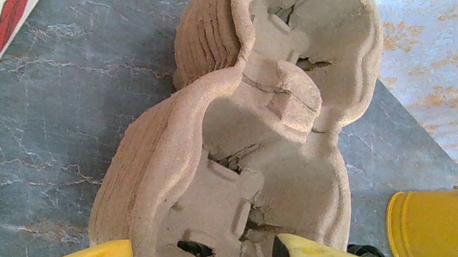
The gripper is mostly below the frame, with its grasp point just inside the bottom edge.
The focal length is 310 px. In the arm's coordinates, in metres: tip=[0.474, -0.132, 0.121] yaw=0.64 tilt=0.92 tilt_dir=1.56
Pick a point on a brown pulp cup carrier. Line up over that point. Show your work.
Brown pulp cup carrier: pixel (231, 164)
Where the gripper would land: (94, 233)
Gap right in the picture ≈ 0.052 m
Gap up in the picture ≈ 0.036 m
Picture right, in the arm's axes = (cos(yaw), sin(yaw)) = (cos(0.64), sin(0.64)) = (0.802, 0.597)
Picture up, in the arm's axes = (-sin(yaw), cos(yaw)) = (-0.597, 0.802)
Move = gap right × picture right + gap up × picture up = 0.052 × (0.802, 0.597) + 0.036 × (-0.597, 0.802) = (0.020, 0.060) m
Target = tip + move = (0.474, -0.132) + (0.020, 0.060) = (0.494, -0.072) m
Distance to move = √(0.020² + 0.060²) = 0.063 m
Lined up to begin with (within 0.02 m)? 0.063 ≥ 0.02, so no
